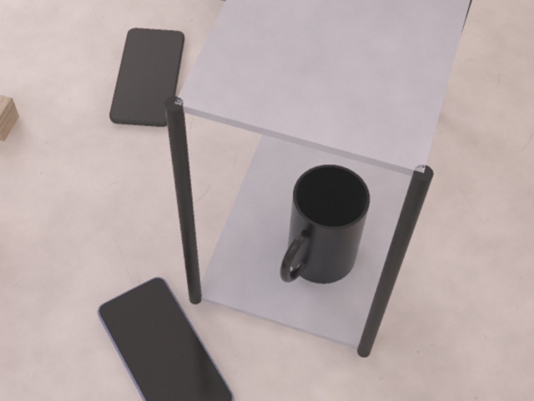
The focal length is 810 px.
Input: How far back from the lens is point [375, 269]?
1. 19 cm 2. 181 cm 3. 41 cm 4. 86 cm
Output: 4.
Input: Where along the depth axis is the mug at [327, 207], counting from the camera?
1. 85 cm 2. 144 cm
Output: 1.
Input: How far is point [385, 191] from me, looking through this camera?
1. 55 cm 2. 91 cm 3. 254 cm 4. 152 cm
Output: 2.
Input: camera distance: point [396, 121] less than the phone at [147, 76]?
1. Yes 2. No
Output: 1.
